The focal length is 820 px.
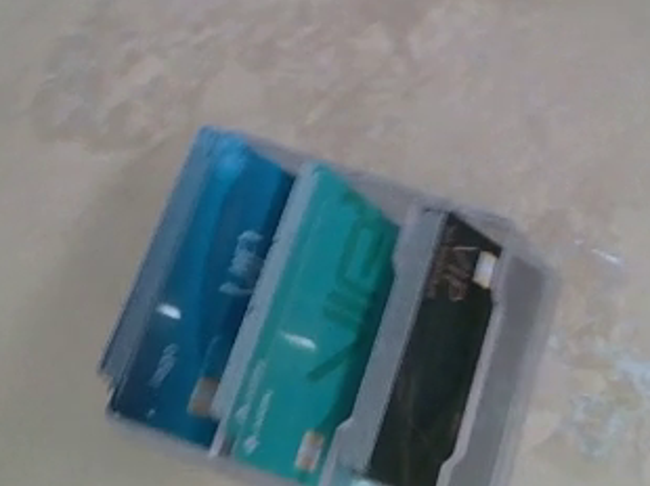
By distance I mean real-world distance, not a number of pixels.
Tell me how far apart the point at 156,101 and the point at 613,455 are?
0.757 ft

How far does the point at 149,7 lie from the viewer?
1.233 feet

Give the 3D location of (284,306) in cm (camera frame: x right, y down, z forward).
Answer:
(-1.3, 1.9, 25.2)

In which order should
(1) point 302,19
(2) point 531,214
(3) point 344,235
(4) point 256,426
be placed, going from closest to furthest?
(4) point 256,426, (3) point 344,235, (2) point 531,214, (1) point 302,19

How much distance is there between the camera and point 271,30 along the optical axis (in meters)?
0.360

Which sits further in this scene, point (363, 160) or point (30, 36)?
point (30, 36)

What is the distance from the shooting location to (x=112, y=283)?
33.2 centimetres

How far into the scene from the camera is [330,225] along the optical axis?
0.263 metres

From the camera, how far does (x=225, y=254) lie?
0.260 meters

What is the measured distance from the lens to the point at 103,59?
14.58 inches

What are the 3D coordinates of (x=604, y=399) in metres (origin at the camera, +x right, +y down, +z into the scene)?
(0.097, 0.054, 0.288)

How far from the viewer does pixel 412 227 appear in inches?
10.46

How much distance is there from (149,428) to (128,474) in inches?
2.82

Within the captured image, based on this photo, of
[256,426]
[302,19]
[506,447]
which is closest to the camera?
[256,426]

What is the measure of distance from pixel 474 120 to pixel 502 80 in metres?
0.021

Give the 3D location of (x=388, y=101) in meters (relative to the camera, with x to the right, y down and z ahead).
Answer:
(0.027, -0.059, 0.339)

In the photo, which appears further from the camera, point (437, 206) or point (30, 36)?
point (30, 36)

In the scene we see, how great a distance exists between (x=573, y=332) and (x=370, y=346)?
7.8 centimetres

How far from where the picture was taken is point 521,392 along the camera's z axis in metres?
0.292

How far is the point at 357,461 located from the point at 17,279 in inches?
6.87

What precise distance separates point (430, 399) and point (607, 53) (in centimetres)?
16.6

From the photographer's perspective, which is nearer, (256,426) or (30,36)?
(256,426)

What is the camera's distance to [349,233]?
0.267m
